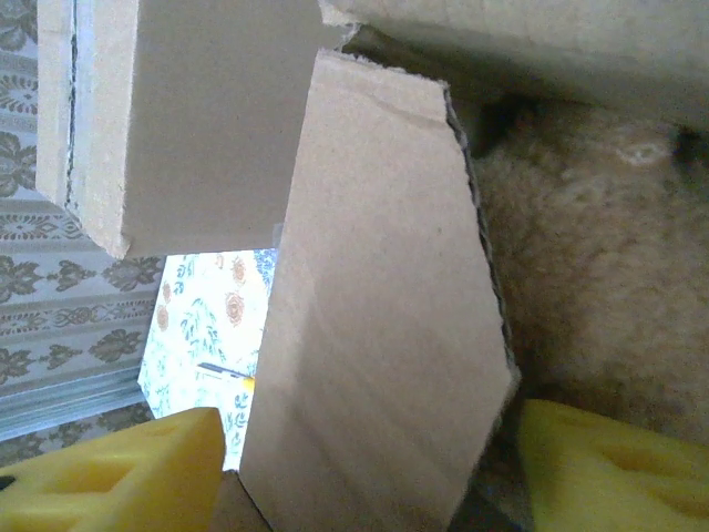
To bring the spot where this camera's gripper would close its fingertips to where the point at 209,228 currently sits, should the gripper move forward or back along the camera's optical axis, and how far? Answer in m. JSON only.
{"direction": "forward", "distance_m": 0.141}

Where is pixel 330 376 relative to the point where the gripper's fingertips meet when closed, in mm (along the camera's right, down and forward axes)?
(-8, -12, -4)

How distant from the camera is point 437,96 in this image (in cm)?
6.3

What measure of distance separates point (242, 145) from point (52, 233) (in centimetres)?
36.8

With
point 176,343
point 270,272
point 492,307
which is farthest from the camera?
point 176,343

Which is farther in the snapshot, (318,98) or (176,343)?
(176,343)

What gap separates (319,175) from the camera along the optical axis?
8.6 centimetres

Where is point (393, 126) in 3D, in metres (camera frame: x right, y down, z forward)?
(0.006, -0.023, 0.071)

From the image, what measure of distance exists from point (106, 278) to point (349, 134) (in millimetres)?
575

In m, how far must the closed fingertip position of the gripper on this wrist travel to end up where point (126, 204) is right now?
0.161

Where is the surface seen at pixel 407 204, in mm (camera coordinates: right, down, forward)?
(8, -10, 71)

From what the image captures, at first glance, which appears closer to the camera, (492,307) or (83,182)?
(492,307)

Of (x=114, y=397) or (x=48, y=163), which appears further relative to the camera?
(x=114, y=397)

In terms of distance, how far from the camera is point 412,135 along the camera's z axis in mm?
68

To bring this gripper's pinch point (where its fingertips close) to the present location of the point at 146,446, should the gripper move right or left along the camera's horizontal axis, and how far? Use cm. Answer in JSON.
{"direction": "left", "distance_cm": 3.8}

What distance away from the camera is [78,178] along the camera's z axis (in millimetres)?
228

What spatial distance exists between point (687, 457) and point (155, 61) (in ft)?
0.699

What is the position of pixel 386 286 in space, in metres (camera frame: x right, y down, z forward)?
(0.005, 0.003, 0.076)

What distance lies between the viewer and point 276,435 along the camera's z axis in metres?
0.108

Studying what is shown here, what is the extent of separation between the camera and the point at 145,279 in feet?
1.945

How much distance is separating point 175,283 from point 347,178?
0.504 m

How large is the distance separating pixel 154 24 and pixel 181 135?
46 millimetres

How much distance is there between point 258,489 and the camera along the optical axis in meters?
0.117

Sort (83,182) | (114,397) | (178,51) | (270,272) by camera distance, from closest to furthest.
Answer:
1. (178,51)
2. (83,182)
3. (270,272)
4. (114,397)

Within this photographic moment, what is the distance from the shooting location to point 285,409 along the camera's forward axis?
0.104 metres

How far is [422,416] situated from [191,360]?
1.639 feet

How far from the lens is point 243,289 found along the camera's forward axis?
42.8 centimetres
